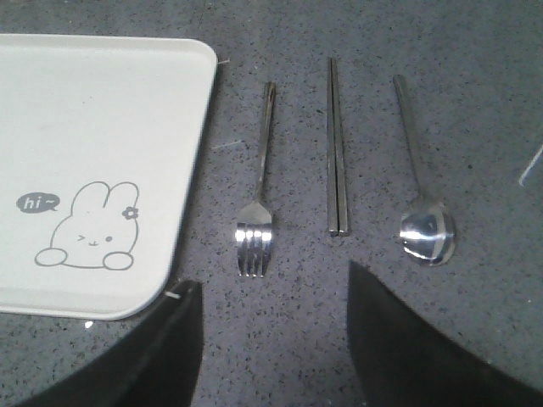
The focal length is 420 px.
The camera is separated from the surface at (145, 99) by 368 mm.
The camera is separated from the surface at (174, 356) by 87 mm.
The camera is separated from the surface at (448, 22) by 418 mm.
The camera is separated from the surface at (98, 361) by 76 mm.
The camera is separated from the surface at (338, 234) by 289 mm.
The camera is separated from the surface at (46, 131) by 351 mm.
